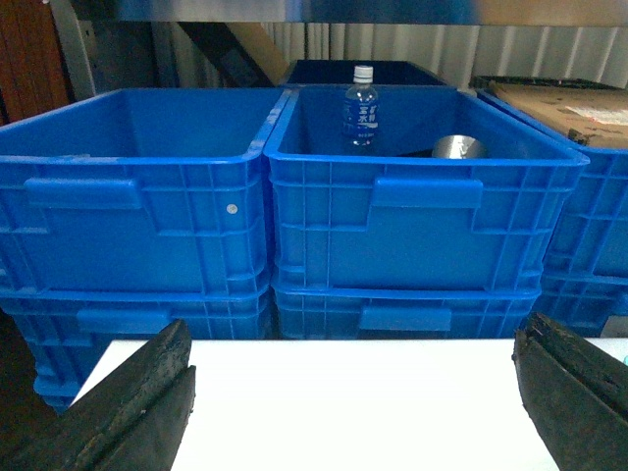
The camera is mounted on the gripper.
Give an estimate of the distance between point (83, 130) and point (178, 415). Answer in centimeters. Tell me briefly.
Somewhere around 61.2 cm.
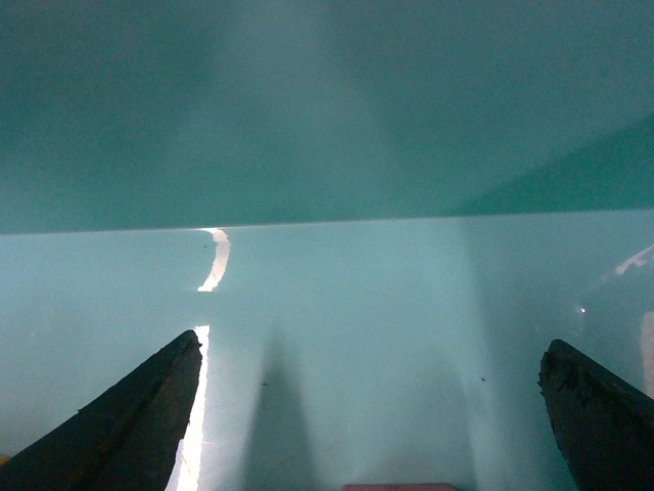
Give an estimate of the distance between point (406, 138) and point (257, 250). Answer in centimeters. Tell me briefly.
Somewhere around 6.2 cm.
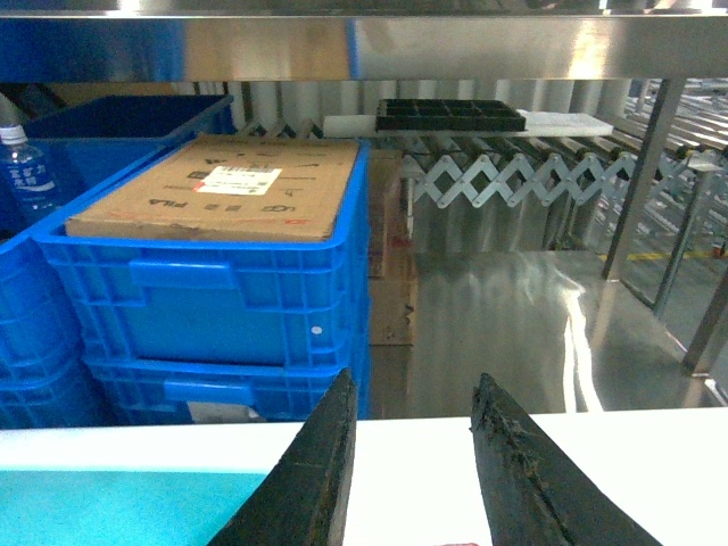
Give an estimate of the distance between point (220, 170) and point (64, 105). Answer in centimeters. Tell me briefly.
Somewhere around 81.4 cm.
